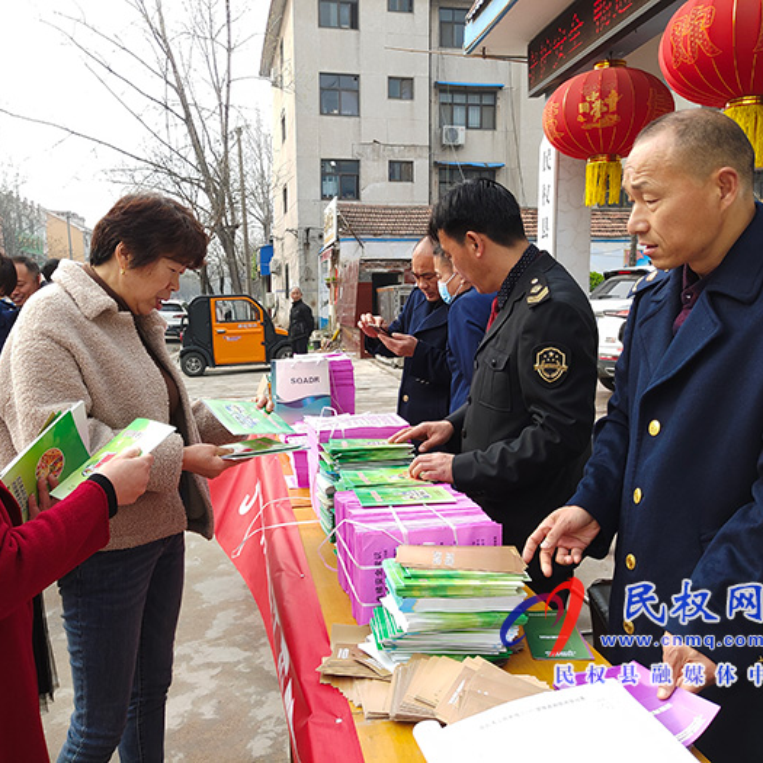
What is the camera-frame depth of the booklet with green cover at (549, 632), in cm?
128.0
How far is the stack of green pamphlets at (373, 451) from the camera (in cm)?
176.9
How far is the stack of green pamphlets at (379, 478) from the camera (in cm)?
160.0
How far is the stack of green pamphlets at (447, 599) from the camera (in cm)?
114.6
